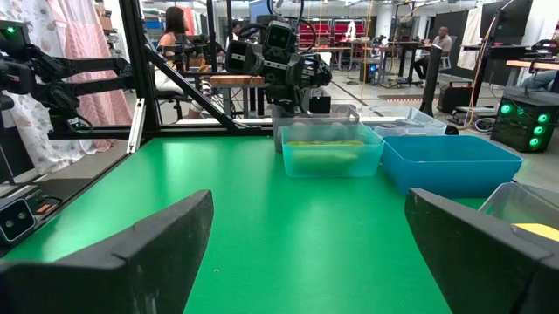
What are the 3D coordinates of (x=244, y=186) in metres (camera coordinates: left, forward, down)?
(0.065, 0.525, 0.050)

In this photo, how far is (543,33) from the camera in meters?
2.73

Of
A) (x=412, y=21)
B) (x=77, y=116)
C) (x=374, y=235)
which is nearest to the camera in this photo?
(x=374, y=235)

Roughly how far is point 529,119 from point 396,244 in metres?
3.20

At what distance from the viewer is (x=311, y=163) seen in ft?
1.75

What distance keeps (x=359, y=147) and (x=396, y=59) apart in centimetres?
467.9

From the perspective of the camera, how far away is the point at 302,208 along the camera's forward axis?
449mm

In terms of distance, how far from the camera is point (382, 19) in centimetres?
440.1

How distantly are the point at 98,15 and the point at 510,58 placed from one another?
14.529ft

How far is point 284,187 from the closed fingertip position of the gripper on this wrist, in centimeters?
41.0

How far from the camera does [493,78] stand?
367.1 cm

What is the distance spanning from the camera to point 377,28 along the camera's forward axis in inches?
175.88

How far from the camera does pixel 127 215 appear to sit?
43.7cm

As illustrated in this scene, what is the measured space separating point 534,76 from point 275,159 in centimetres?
321.3

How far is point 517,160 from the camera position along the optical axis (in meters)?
0.44

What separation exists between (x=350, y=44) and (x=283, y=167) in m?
4.51

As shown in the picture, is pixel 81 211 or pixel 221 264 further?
pixel 81 211

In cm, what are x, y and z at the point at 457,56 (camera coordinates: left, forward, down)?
(-236.1, 374.9, -136.5)

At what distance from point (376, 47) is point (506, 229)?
4.96 m

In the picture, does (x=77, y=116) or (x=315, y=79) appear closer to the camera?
(x=315, y=79)

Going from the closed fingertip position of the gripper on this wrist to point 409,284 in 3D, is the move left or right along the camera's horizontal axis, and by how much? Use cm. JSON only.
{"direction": "right", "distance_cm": 13.0}

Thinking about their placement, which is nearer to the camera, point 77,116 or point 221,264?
point 221,264

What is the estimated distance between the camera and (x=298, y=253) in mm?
356

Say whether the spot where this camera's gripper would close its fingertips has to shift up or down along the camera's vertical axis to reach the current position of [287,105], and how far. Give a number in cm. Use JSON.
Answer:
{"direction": "up", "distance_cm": 15.4}

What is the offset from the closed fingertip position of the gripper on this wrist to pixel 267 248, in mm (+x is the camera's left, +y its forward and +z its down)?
(25, 256, 96)

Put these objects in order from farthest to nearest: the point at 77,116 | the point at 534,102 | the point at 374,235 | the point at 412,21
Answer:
the point at 412,21 > the point at 534,102 > the point at 77,116 > the point at 374,235

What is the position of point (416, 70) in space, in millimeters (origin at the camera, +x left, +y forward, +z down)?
(-2116, 4382, -1374)
